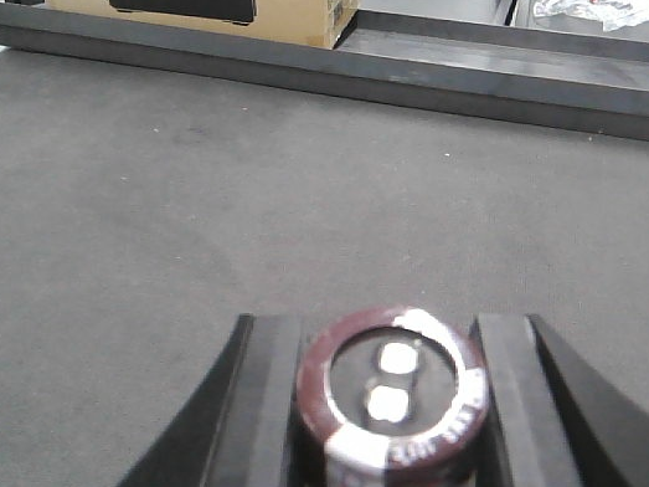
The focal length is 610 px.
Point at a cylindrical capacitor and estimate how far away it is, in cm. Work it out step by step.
Position in the image: (392, 384)
Edge pixels: (299, 409), (485, 409)
Apparent size = 485 − 299 = 186 px
Physical size ≈ 2.7 cm
Depth = focal length × physical size ÷ apparent size = 610 × 2.7 ÷ 186 = 8.9 cm
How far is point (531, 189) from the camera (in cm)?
77.1
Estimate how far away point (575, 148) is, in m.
0.853
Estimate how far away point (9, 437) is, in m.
0.471
